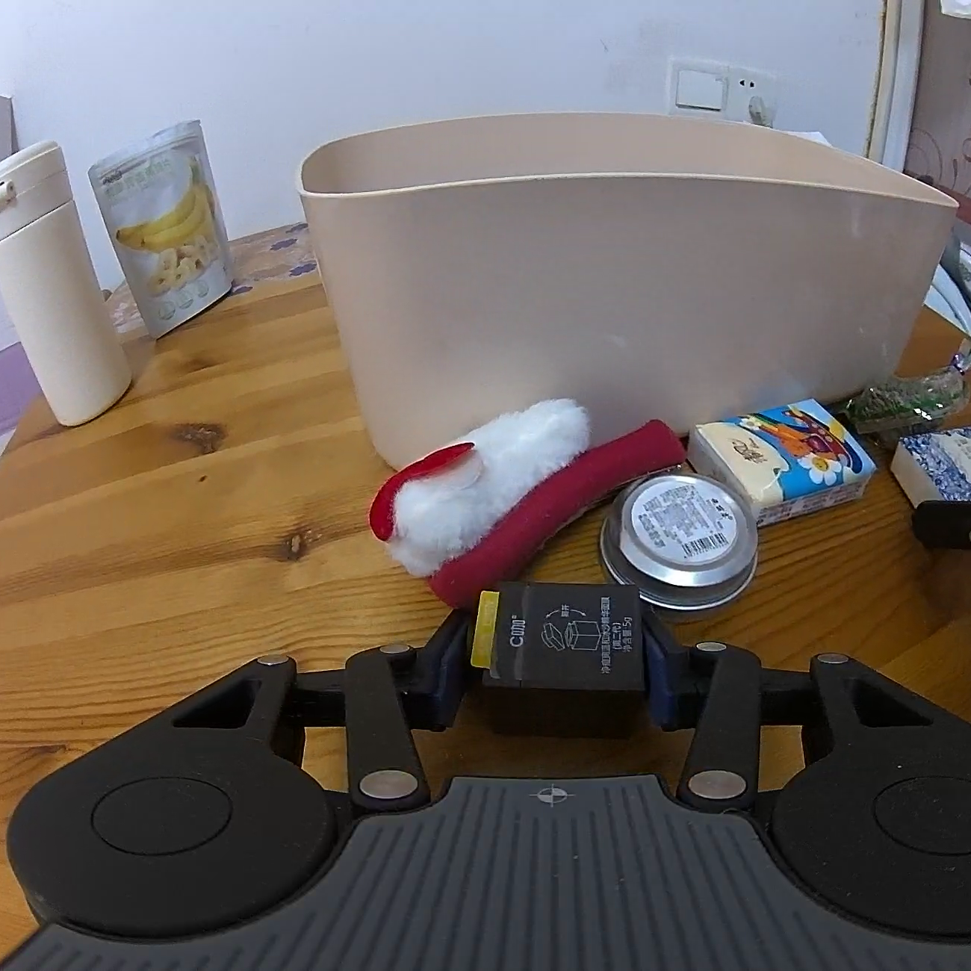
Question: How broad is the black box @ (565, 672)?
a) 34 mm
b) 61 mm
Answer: a

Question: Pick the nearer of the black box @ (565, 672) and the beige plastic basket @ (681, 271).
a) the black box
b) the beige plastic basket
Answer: a

